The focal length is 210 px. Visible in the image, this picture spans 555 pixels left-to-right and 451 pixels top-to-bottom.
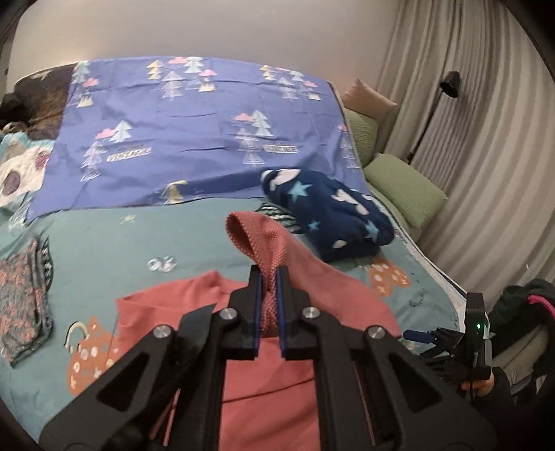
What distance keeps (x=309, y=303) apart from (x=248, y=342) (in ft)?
0.112

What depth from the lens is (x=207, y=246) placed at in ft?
1.211

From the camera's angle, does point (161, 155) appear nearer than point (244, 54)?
Yes

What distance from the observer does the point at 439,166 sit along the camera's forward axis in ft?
3.254

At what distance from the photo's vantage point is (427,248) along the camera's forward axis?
3.736ft

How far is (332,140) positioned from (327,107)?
0.239 meters

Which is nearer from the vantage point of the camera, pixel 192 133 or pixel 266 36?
pixel 192 133

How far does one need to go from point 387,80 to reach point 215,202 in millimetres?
1649

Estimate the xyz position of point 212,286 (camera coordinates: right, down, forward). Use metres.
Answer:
(-0.081, 0.098, 0.296)

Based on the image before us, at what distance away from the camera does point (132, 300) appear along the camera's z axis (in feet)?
0.782

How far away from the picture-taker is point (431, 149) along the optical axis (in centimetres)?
102.4

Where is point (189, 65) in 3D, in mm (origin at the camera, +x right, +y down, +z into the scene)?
(-381, -752, 787)

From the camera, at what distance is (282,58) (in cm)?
99.2

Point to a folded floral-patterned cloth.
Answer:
(24, 298)

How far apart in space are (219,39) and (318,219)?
3.582 ft

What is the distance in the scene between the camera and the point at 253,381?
0.201 m

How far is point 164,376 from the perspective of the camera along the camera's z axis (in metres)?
0.045

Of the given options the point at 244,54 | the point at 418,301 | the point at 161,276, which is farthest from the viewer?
the point at 244,54
